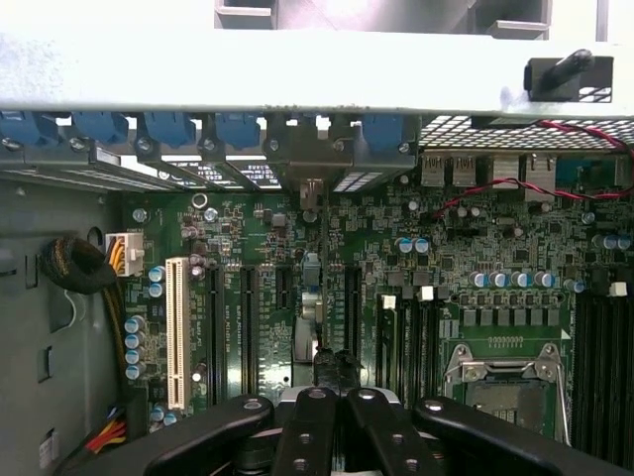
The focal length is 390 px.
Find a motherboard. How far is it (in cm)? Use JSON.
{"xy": [452, 302], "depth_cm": 23.6}
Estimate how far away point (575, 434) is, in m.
0.24
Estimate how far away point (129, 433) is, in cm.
21.1
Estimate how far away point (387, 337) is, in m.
0.23
